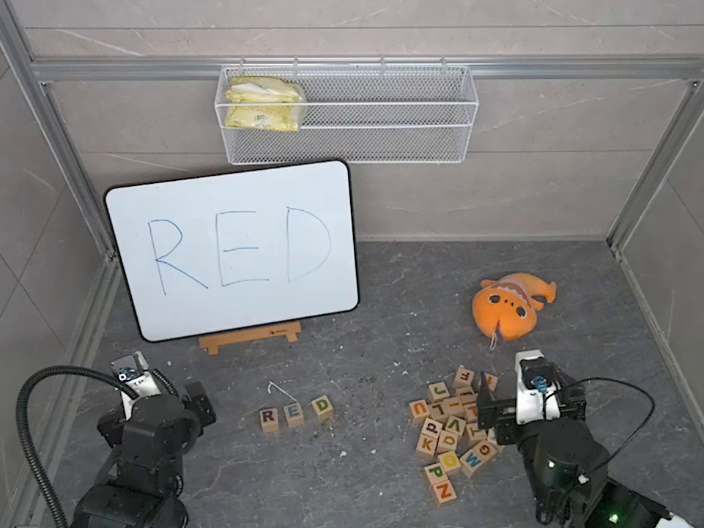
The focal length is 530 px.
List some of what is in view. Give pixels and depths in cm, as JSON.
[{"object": "white wire mesh basket", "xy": [425, 122], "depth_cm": 90.1}, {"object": "whiteboard with RED text", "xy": [201, 255], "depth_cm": 94.6}, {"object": "wooden block letter K", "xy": [426, 447], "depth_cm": 89.0}, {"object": "orange plush toy", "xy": [507, 308], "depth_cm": 100.9}]
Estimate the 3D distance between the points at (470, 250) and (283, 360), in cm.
50.6
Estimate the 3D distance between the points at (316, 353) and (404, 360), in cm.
17.3
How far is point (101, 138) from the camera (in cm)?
107.1
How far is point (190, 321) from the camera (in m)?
0.977
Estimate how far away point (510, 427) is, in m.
0.698
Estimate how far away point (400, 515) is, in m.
0.851
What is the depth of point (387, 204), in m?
1.191
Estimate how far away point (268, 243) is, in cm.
96.1
